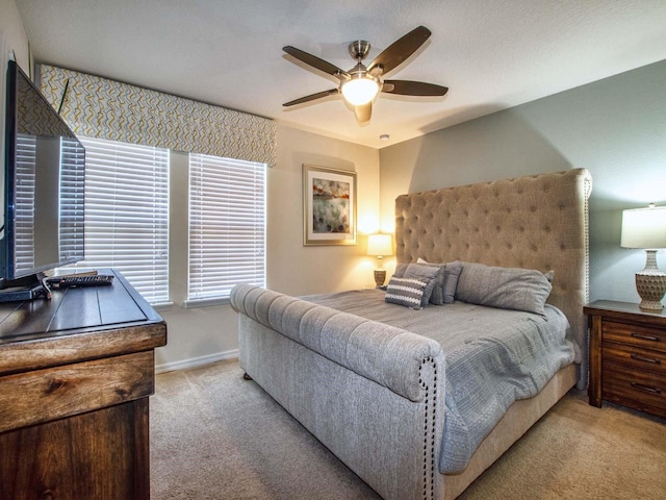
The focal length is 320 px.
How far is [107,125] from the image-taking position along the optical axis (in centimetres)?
263

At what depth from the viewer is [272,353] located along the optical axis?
7.54ft

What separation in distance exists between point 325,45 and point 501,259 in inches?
94.1

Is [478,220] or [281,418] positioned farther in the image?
[478,220]

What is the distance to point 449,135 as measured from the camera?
3699mm

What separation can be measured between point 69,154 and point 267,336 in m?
1.57

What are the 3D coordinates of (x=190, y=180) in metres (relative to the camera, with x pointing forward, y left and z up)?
(3.12, 1.39, 0.68)

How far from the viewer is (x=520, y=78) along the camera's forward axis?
2.62 meters

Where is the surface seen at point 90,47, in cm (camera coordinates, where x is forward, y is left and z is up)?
(222, 169, 141)

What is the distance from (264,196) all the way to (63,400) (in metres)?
3.10

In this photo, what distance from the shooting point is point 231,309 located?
335 centimetres

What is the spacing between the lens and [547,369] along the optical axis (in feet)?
6.57

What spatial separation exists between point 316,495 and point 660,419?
2373 mm

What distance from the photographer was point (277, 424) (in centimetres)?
214

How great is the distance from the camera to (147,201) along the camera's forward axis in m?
2.90

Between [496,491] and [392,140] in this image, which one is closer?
[496,491]

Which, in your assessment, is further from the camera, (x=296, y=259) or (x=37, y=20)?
(x=296, y=259)

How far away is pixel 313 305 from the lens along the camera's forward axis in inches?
75.3

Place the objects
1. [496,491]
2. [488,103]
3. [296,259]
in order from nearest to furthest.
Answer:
[496,491]
[488,103]
[296,259]

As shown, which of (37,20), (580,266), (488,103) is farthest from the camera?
(488,103)

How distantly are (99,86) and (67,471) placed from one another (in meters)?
2.96

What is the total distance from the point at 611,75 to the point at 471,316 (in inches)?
89.3

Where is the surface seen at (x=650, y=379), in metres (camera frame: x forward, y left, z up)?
(2.12, -2.11, -0.86)
